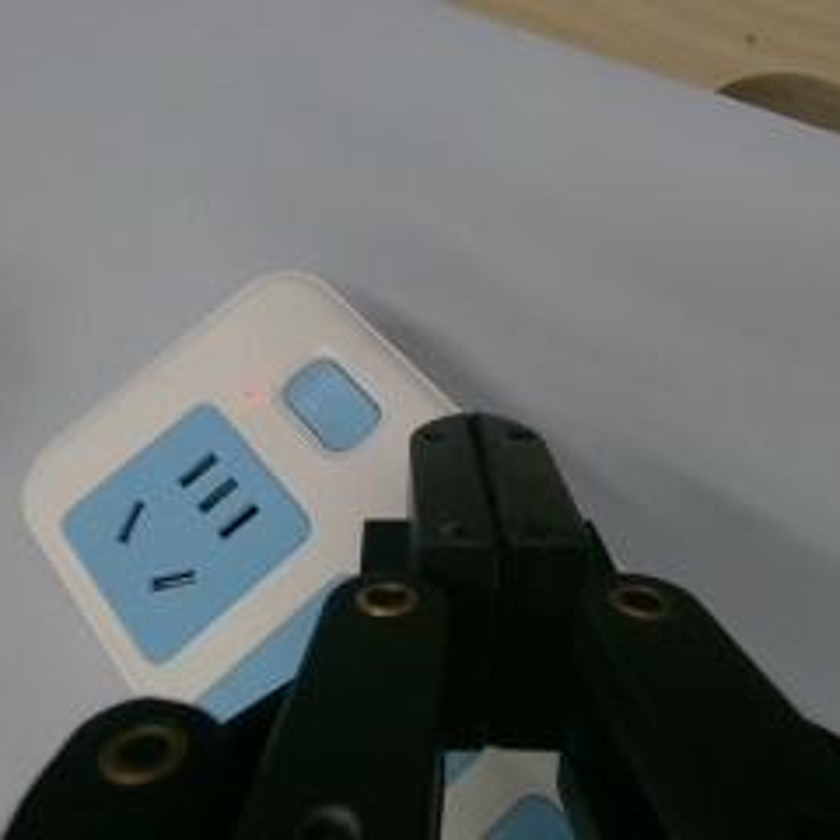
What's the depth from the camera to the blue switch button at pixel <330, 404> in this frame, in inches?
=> 5.3 in
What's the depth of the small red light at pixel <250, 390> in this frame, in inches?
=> 5.4 in
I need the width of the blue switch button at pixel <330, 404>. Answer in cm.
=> 1.2 cm
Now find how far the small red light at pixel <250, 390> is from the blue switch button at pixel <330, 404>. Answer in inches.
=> 0.6 in
